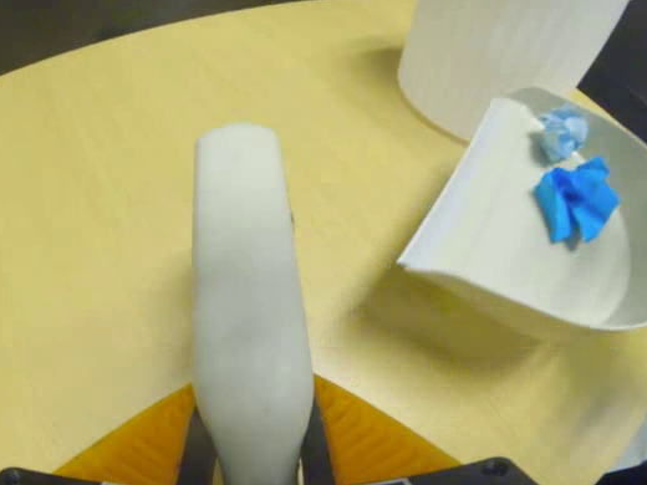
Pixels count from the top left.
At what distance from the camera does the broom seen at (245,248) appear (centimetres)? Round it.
13 cm

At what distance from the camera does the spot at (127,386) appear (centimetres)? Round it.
22 cm

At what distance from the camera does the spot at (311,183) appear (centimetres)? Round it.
35 cm

